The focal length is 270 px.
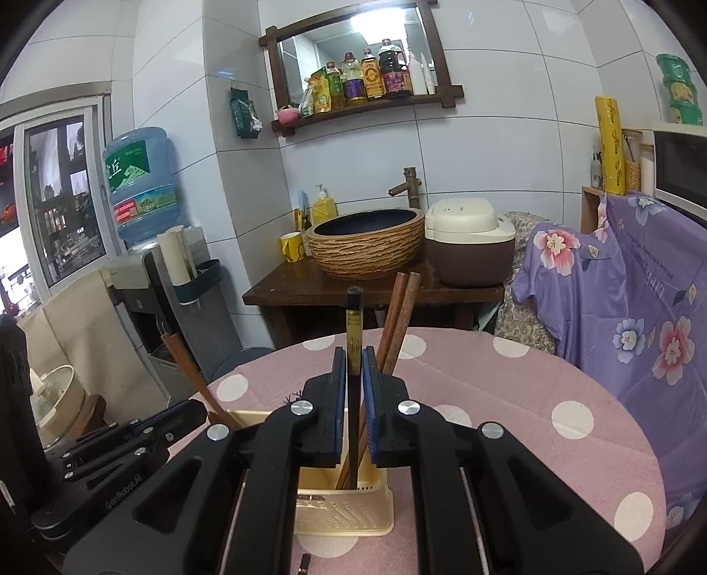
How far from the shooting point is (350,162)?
1.008m

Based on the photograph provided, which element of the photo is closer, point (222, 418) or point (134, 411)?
point (222, 418)

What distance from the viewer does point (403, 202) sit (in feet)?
3.365

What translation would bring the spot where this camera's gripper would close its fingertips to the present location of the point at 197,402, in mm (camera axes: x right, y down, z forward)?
(-103, 40, 16)

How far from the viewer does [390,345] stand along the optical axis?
0.176 metres

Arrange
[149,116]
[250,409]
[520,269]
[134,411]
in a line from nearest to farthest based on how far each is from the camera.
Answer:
[250,409]
[520,269]
[149,116]
[134,411]

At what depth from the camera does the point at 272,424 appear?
0.232ft

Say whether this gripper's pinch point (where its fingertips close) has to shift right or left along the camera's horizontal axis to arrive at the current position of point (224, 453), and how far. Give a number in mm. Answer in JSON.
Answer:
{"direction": "left", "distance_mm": 36}

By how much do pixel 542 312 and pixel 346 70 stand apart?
101.7 cm

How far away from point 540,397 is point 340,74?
3.683ft

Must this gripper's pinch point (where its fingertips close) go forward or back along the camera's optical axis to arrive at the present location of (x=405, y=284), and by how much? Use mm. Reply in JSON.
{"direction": "forward", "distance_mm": 47}

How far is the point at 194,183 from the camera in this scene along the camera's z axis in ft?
2.565

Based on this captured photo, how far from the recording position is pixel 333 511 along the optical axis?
149 mm

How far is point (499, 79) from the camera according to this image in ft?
2.257

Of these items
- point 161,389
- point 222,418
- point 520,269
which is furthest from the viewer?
point 161,389

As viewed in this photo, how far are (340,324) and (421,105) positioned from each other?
0.897 m

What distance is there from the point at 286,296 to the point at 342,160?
597mm

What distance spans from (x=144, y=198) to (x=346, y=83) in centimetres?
80.1

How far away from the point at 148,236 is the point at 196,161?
302mm

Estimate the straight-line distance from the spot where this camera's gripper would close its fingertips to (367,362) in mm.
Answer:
23

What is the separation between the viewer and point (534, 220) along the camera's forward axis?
0.717 meters

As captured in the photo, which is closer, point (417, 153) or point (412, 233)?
point (412, 233)

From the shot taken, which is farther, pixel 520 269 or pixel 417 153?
pixel 417 153

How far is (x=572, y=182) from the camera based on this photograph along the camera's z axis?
77.0 centimetres

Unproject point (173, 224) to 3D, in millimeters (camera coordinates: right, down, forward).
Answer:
(-624, -216, 780)

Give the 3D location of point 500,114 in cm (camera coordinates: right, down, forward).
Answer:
(55.2, -64.3, 75.7)

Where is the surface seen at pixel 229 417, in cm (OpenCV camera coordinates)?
(-10.5, 11.1, 19.4)
